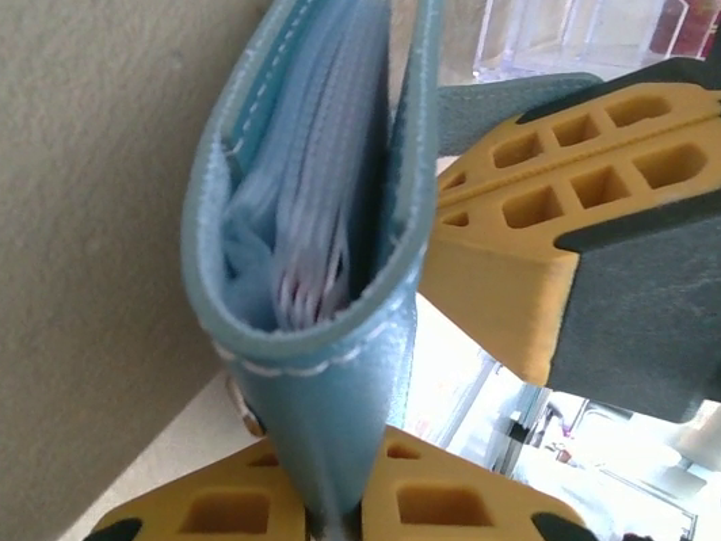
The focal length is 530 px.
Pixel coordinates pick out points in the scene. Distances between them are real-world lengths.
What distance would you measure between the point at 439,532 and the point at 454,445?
1.224 feet

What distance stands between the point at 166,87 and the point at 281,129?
0.016 metres

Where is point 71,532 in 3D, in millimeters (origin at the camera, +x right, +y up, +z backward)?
(-46, -42, -82)

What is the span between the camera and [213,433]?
10.8 centimetres

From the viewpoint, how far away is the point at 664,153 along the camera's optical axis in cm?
9.8

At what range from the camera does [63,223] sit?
0.061 meters

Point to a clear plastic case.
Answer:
[550,0]

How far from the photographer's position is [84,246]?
0.064m

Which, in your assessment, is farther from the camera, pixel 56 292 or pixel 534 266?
pixel 534 266

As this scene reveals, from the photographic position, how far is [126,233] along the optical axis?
6.9 centimetres

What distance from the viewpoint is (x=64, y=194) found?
0.059m

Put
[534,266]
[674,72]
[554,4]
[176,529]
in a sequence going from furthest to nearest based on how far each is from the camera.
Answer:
[554,4] > [674,72] > [534,266] > [176,529]

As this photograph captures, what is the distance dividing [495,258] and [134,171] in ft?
0.207

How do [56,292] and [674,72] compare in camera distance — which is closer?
[56,292]

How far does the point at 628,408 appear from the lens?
113mm

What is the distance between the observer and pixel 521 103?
12.6 centimetres

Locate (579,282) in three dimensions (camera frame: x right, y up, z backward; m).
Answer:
(0.037, -0.002, -0.093)

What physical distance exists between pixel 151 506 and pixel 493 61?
15.4cm
